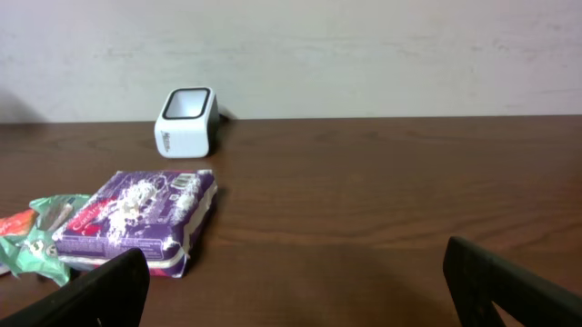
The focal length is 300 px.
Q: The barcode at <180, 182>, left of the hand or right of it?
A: left
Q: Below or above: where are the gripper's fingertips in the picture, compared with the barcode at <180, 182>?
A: below
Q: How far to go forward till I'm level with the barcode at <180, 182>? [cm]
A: 22.4
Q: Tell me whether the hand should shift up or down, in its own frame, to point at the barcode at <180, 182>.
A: down
